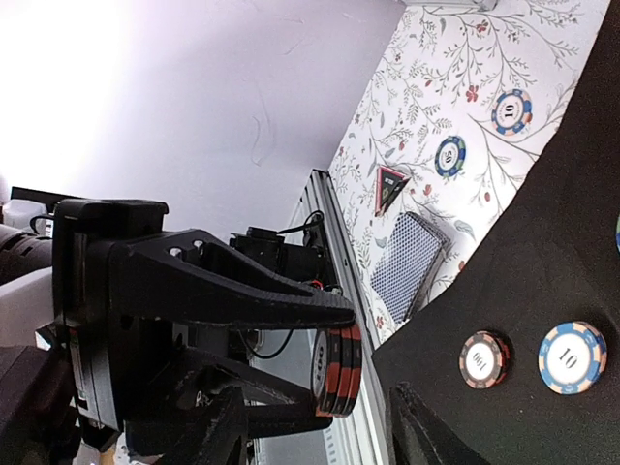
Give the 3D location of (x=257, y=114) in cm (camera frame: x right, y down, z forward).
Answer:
(-9.7, -20.8, 56.2)

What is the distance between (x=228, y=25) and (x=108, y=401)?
52.8cm

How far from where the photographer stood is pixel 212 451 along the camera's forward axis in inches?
2.47

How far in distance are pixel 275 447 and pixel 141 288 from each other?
0.646 metres

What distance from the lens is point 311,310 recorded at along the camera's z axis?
102 mm

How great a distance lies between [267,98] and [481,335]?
497 mm

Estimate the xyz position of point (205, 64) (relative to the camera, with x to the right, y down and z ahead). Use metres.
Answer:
(-0.176, -0.278, 0.484)

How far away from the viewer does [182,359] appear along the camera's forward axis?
133 mm

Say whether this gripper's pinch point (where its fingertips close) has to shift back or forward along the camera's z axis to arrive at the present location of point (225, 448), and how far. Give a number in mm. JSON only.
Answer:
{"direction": "back", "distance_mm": 22}

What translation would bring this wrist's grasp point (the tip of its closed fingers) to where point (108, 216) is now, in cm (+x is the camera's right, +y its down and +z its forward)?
(-7.2, -5.7, 0.6)

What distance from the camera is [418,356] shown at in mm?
259

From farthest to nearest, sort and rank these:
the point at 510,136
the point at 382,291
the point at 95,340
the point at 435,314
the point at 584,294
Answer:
the point at 382,291, the point at 435,314, the point at 510,136, the point at 584,294, the point at 95,340

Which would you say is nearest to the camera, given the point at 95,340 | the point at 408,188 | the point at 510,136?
the point at 95,340

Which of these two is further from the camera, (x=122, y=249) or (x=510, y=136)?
(x=510, y=136)

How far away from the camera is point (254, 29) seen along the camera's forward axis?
1.490ft

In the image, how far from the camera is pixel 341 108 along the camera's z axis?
0.571 metres

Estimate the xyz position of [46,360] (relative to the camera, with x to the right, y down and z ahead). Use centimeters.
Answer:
(-9.5, 4.7, 8.6)

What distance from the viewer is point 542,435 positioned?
0.141 metres

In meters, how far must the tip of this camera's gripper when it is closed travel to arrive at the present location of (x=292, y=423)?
0.022

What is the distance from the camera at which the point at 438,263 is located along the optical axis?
10.55 inches

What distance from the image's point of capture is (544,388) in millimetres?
152

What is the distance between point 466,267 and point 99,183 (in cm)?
69.6

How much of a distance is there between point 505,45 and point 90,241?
1.054 feet

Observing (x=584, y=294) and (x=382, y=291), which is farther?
(x=382, y=291)

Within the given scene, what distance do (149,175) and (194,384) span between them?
1.958 ft

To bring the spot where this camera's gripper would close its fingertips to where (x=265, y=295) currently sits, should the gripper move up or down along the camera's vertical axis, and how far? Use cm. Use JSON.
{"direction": "up", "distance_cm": 3.2}

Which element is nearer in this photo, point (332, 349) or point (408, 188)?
point (332, 349)
